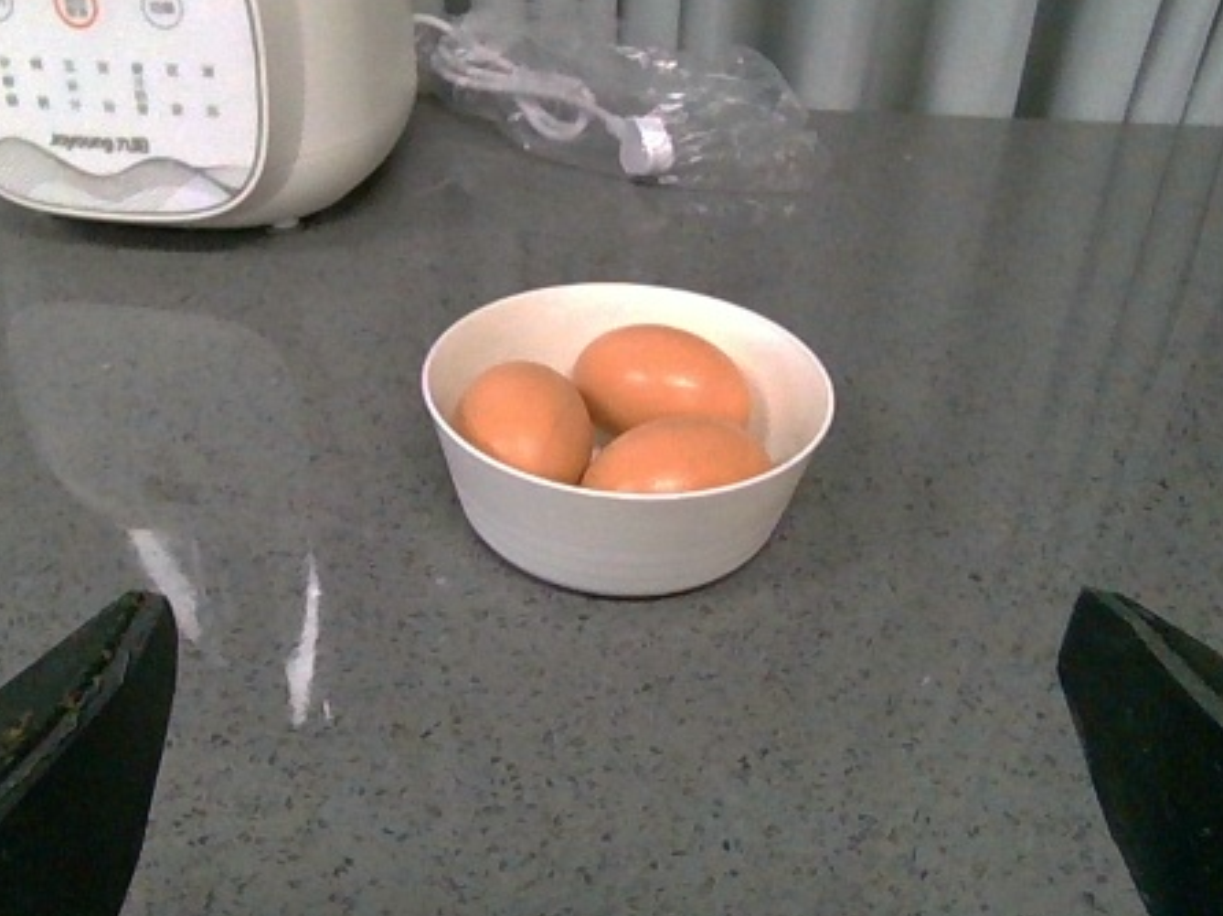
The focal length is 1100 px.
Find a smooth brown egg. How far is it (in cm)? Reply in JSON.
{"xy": [522, 412], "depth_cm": 31.3}
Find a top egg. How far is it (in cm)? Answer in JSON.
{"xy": [645, 371], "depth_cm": 34.0}
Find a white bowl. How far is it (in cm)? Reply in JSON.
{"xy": [621, 544], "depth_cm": 28.4}
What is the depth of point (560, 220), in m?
0.54
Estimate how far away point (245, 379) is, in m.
0.41
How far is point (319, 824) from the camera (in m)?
0.24
